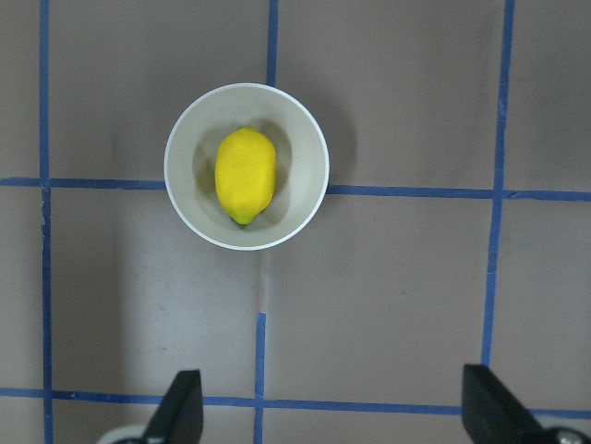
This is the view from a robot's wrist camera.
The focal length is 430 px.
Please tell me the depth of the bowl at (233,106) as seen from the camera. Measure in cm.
Approx. 41 cm.
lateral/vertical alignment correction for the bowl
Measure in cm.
8 cm to the left, then 14 cm up.
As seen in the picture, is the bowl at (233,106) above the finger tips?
Yes.
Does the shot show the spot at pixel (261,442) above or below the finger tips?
Below.
